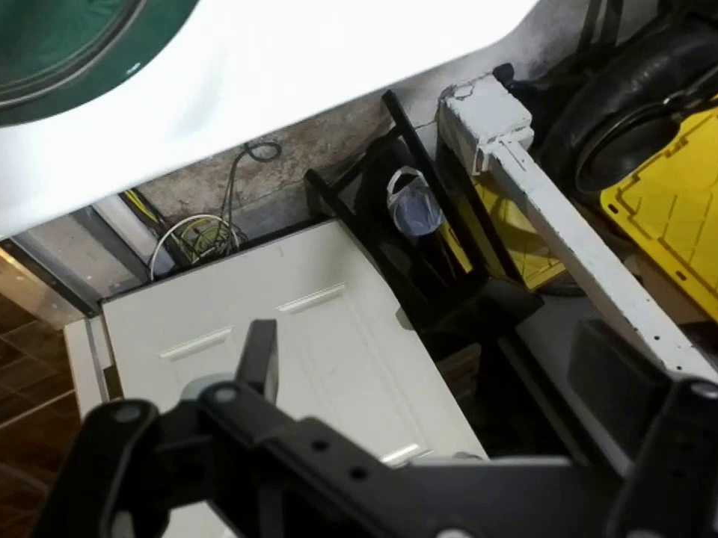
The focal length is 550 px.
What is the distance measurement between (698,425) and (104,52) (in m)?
0.292

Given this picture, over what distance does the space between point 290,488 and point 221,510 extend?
1.19 inches

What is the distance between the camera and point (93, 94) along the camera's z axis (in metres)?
0.289

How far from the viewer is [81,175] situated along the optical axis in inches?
13.14

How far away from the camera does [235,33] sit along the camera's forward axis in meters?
0.304

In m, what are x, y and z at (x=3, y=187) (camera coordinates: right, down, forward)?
(-0.212, -0.049, 0.315)

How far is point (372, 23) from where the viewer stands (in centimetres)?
34.3

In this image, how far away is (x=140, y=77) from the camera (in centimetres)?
30.0

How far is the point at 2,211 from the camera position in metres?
0.328

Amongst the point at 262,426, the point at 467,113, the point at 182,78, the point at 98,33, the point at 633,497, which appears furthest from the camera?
the point at 467,113

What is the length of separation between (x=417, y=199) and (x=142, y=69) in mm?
1555

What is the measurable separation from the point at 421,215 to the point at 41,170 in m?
1.549

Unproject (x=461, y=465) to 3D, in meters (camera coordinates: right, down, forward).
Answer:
(0.018, 0.035, 0.098)

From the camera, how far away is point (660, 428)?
0.325 feet

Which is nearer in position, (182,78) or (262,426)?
(262,426)

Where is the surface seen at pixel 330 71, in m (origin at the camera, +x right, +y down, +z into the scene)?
(-0.019, -0.129, 0.358)

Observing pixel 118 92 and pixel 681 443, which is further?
pixel 118 92

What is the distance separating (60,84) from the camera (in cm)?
27.3

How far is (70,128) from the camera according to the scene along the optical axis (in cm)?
30.5

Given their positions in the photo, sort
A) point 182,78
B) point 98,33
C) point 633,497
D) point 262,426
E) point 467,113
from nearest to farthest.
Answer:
point 633,497 → point 262,426 → point 98,33 → point 182,78 → point 467,113

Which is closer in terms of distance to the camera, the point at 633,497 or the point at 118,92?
the point at 633,497

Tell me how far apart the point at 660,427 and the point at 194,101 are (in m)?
0.303

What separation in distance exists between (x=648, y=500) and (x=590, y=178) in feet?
5.307
